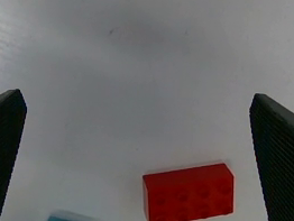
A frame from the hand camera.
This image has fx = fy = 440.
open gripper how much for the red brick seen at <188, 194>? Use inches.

1.5 inches

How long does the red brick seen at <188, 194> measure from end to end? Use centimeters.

6.5 centimeters

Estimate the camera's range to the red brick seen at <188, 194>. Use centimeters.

30.8 centimeters

